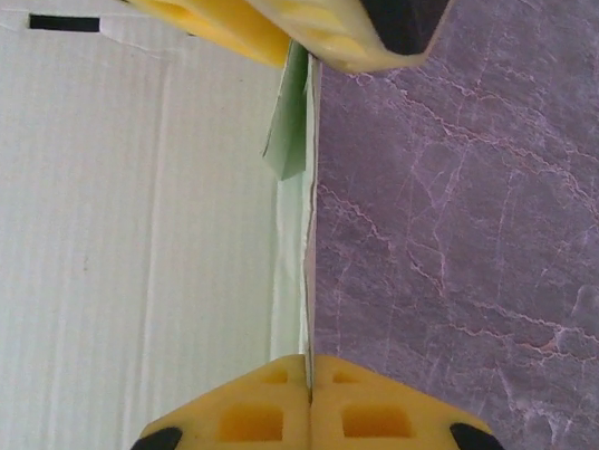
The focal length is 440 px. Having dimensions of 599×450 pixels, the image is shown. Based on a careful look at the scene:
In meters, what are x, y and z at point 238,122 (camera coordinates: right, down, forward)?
(-0.019, -0.033, 0.138)

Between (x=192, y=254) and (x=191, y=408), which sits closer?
(x=191, y=408)

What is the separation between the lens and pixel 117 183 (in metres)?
0.129

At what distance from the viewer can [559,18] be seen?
187mm

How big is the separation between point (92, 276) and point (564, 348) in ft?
0.543

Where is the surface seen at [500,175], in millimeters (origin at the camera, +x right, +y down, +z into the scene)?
(78, -19, 166)

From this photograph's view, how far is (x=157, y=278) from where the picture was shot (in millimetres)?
127

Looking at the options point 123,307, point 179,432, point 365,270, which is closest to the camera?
point 179,432

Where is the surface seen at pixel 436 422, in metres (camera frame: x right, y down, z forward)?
(0.020, 0.029, 0.065)

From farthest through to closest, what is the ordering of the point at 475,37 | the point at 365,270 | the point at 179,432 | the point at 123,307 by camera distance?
the point at 475,37 → the point at 365,270 → the point at 123,307 → the point at 179,432

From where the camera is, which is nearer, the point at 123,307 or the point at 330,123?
the point at 123,307

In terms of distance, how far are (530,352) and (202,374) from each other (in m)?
0.116

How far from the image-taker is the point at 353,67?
0.070m

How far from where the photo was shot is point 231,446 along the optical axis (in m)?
0.061

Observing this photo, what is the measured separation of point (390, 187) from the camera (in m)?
0.154

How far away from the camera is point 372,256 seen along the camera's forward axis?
0.486 ft

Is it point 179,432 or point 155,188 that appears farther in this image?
point 155,188

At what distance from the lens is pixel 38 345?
121 mm

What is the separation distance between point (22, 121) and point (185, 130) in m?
0.046

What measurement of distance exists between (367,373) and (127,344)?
74 millimetres

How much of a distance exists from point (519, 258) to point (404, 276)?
0.160ft

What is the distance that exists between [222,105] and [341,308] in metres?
0.076

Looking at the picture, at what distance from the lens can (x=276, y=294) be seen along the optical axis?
0.131 metres
